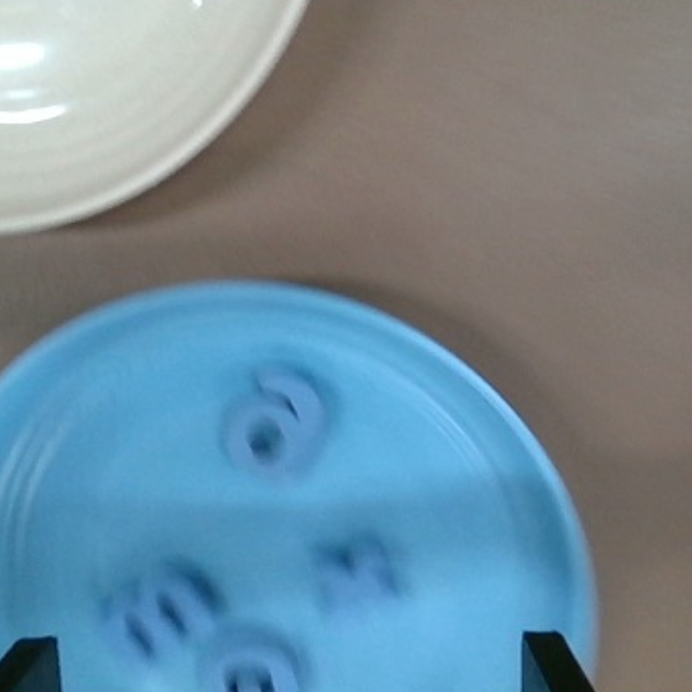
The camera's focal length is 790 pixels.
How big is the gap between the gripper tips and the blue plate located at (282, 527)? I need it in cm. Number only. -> 8.1
